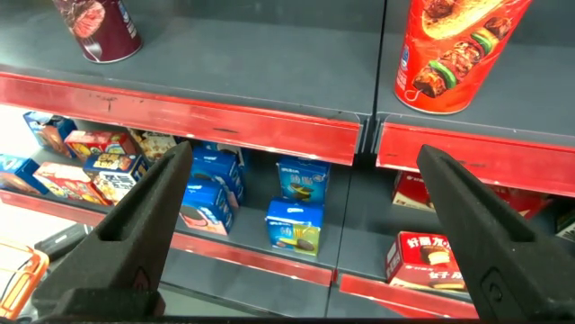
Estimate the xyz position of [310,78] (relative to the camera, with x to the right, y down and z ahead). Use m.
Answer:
(0.024, -0.083, 0.294)

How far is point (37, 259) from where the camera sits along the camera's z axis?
1171 millimetres

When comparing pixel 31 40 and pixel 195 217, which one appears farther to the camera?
pixel 195 217

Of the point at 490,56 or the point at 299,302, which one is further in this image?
the point at 299,302

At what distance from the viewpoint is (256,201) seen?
680 mm

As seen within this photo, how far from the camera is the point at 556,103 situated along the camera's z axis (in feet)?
0.818

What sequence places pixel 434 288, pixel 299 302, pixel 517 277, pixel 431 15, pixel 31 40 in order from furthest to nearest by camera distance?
1. pixel 299 302
2. pixel 434 288
3. pixel 31 40
4. pixel 431 15
5. pixel 517 277

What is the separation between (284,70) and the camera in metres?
0.306

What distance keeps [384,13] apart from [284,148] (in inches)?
8.71

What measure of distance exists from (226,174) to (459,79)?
0.455 m

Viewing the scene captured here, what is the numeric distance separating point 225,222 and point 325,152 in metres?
0.396

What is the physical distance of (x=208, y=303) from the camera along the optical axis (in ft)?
3.539

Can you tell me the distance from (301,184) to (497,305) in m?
0.525

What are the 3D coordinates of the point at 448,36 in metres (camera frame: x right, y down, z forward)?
(0.115, -0.088, 0.206)

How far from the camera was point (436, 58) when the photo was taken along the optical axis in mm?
219

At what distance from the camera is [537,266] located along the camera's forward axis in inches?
2.68

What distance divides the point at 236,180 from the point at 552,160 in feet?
1.698

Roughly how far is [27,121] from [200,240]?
53.7cm

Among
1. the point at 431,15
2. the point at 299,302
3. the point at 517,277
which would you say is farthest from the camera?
the point at 299,302

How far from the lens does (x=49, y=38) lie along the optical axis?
1.253ft

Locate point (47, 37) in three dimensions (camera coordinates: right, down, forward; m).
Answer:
(-0.317, -0.163, 0.384)

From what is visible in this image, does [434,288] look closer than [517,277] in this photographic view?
No

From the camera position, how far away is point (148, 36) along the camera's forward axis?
0.369 metres
